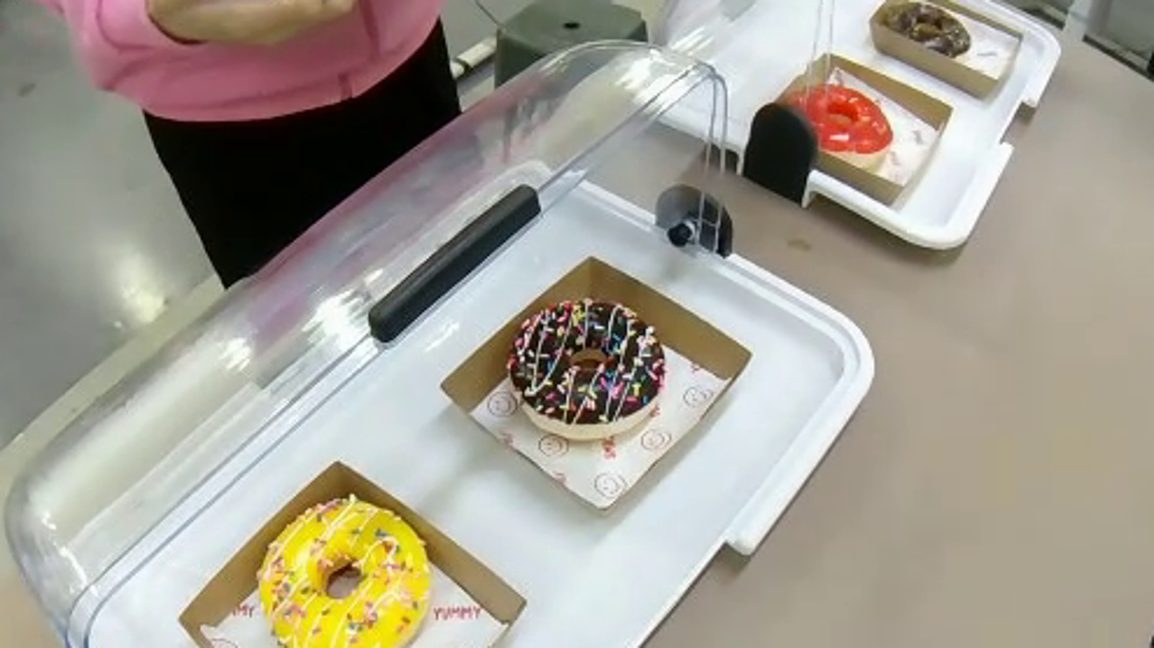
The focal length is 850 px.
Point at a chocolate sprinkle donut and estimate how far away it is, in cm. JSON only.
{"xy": [614, 381], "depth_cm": 47.7}
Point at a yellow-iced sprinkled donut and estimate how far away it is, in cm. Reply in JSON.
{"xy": [360, 630], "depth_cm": 42.1}
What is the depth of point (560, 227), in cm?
59.6
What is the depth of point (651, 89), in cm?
39.7
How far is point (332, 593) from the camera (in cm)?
46.3
